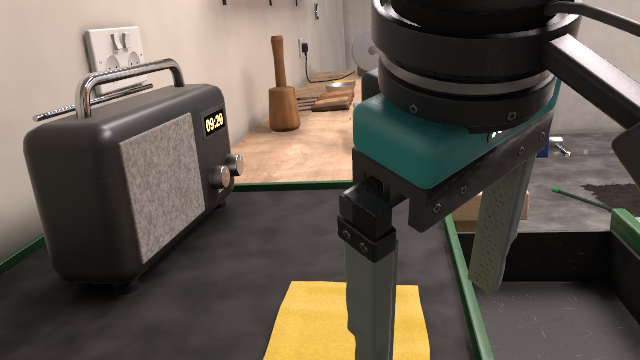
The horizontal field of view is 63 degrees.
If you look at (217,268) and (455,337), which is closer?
(455,337)

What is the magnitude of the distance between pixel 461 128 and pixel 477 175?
0.098ft

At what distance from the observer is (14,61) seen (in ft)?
1.861

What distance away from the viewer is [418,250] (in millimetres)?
507

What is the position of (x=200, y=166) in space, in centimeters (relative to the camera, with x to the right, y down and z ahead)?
(-13.0, -1.5, 56.8)

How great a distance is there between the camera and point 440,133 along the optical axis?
6.85 inches

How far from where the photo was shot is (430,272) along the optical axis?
0.464m

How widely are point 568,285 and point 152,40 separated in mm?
744

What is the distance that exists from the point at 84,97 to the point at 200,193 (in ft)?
0.538

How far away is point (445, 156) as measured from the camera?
0.176 metres

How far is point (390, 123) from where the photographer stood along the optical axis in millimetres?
181

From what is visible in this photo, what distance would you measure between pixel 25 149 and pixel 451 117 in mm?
379

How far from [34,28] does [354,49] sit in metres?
1.886

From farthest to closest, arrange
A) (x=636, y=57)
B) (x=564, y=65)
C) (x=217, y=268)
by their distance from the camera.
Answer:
(x=636, y=57), (x=217, y=268), (x=564, y=65)

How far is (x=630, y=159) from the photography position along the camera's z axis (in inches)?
5.57

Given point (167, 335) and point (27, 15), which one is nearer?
point (167, 335)

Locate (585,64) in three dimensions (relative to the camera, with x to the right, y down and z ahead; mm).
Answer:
(76, -33, 150)

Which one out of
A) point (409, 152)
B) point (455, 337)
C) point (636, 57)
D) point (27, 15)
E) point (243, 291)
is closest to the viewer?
point (409, 152)

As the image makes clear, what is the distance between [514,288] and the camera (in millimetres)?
661

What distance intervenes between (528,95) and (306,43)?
2.255 meters

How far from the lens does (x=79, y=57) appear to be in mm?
686

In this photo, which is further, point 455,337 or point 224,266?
point 224,266

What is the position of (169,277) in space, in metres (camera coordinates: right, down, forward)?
(-0.141, 0.091, 0.491)
